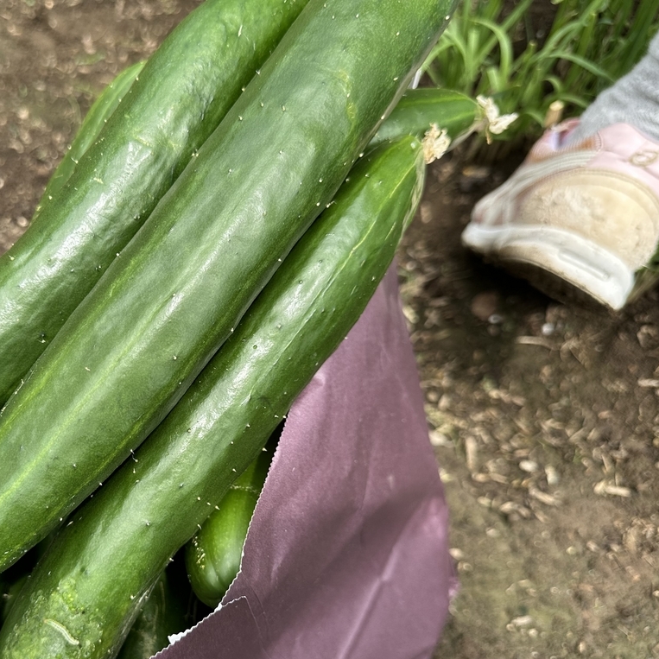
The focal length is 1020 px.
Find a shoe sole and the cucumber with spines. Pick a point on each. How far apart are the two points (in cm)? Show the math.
Shoe sole: at (555, 261), depth ≈ 53.0 cm
Cucumber with spines: at (188, 459), depth ≈ 35.9 cm
Difference across the image ≈ 21.1 cm
Depth difference = 53.0 − 35.9 = 17.1 cm
Distance = √(difference across the image² + depth difference²) = √(21.1² + 17.1²) = 27.2 cm
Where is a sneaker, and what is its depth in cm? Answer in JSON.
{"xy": [582, 212], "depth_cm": 52.8}
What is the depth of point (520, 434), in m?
0.578
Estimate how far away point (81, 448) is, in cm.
34.2
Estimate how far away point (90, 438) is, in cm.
34.2
